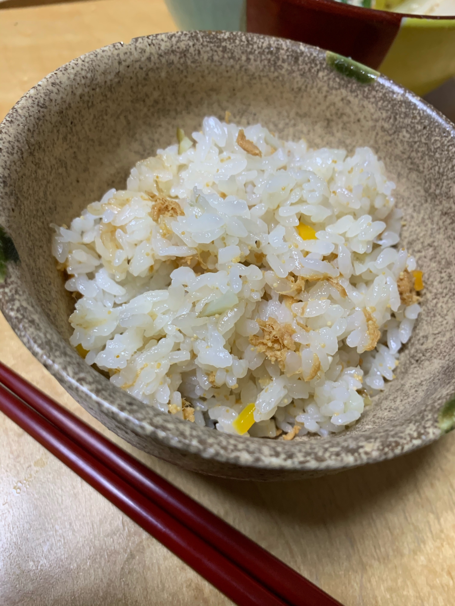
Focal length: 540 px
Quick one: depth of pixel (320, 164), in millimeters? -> In camera coordinates, pixel (320, 164) has a depth of 152 millimeters.
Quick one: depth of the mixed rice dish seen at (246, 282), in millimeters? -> In camera coordinates, the mixed rice dish seen at (246, 282) has a depth of 128 millimeters.
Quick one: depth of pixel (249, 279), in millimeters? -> In camera coordinates, pixel (249, 279) has a depth of 128 millimeters.
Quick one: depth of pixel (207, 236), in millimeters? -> In camera coordinates, pixel (207, 236) has a depth of 129 millimeters.
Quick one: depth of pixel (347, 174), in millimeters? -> In camera coordinates, pixel (347, 174) has a depth of 151 millimeters.
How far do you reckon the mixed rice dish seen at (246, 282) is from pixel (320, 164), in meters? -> The mixed rice dish seen at (246, 282) and pixel (320, 164) sit about 0.047 meters from each other.
